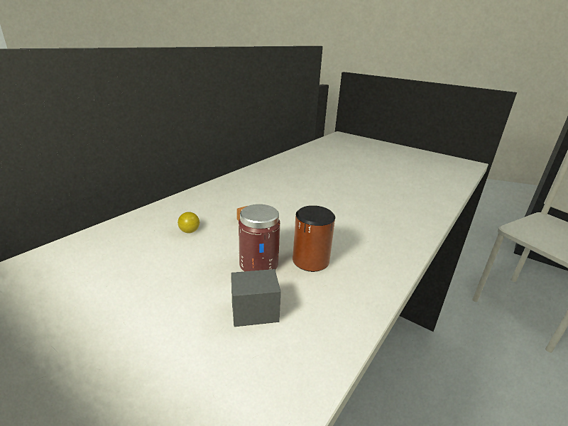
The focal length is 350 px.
How far is the ball near x=188, y=222 from me, looking through this camera?
Answer:
738 mm.
Kindly provide the distance between the block near x=255, y=297 and the ball near x=188, y=222.
Answer:
297 mm.
Looking at this photo, what's the depth of the can near x=313, y=238?
Answer:
624 mm.
How far into the scene is the jar near x=258, y=238, counting from the camera?
Answer:
600 mm.
Can you tell how far the spot at x=286, y=244 is from the camera?
Answer:
745 mm.
Need depth of the block near x=255, y=297 from the camera.
Answer:
513 mm.
Compared with the spot at x=326, y=226, is the spot at x=152, y=60 farther from the camera? Return a boolean.
Answer:
True
